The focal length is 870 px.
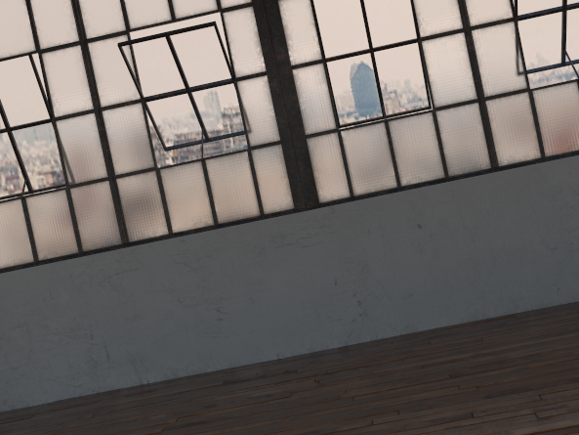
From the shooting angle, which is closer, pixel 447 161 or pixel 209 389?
pixel 209 389

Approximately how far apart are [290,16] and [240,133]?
2.87 feet

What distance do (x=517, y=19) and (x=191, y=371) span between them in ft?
9.98

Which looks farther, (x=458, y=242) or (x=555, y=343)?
(x=458, y=242)

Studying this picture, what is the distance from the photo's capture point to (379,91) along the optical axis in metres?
5.56

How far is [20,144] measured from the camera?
5763 millimetres

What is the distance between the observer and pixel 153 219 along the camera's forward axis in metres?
5.66

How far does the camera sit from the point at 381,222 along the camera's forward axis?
5.44 metres

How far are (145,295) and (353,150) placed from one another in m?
1.63

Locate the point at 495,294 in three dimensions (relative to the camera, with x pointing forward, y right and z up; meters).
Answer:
(5.39, 1.29, -0.48)

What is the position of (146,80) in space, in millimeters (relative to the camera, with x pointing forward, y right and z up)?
(5515, -905, 870)

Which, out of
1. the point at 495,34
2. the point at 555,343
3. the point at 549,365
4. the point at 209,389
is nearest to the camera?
the point at 549,365

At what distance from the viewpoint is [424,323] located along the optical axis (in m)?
5.44

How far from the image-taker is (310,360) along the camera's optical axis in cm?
528

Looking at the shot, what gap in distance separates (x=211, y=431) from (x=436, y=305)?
192cm

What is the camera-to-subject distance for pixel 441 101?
5.44m

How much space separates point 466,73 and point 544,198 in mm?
921

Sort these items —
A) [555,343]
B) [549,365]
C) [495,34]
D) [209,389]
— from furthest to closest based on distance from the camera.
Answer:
1. [495,34]
2. [209,389]
3. [555,343]
4. [549,365]

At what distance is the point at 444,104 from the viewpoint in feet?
17.8

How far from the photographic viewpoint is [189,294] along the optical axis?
18.3 feet

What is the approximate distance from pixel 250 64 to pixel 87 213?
1.45 metres

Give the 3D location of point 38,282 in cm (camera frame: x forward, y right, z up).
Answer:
(567, -163, -42)
